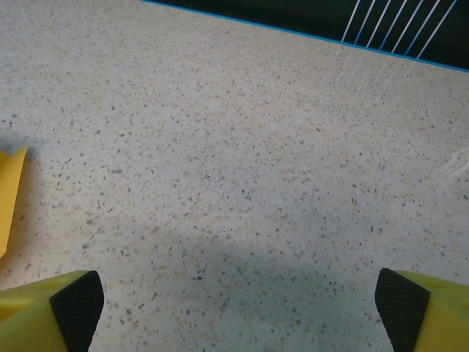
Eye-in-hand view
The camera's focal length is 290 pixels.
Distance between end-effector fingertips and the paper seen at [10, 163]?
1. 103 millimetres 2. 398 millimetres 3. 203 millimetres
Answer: 3
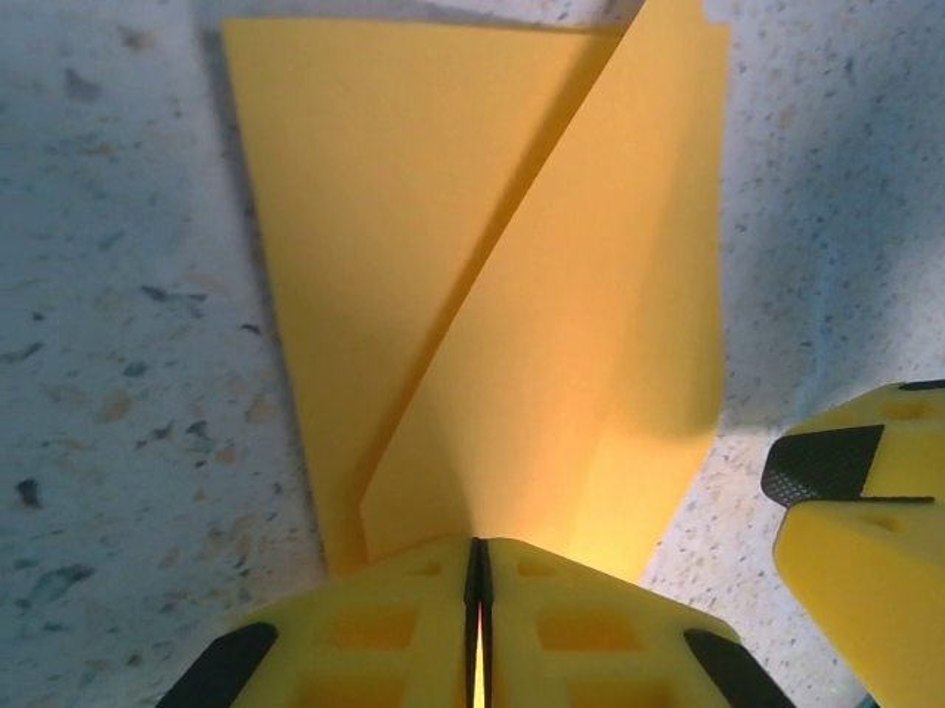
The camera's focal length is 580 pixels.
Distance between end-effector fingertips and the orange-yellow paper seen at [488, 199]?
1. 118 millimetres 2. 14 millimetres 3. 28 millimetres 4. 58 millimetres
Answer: 4
